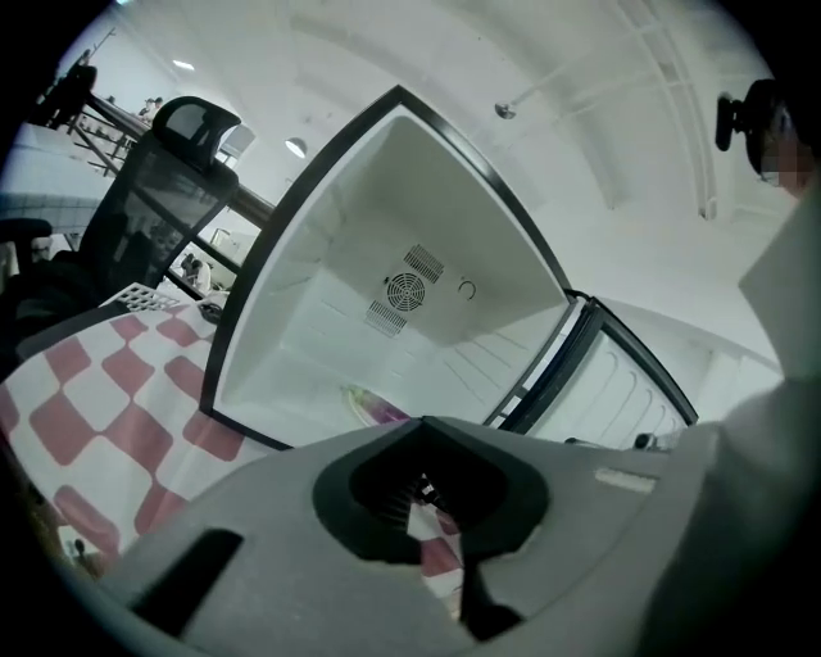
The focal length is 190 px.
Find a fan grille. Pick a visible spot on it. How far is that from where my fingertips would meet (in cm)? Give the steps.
Where the fingertips would meet: at (426, 415), depth ≈ 11.0 cm
Fan grille: at (406, 288), depth ≈ 41.0 cm
Forward = object depth - fingertip depth = 41.0 - 11.0 = 30.0 cm
Right of the fingertips ≈ -2.3 cm
Down from the fingertips ≈ -13.7 cm
Distance = √(forward² + right² + down²) = √(30.0² + (-2.3)² + (-13.7)²) = 33.1 cm
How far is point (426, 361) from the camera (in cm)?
48.5
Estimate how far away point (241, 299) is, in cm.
15.5
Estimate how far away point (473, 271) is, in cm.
42.3
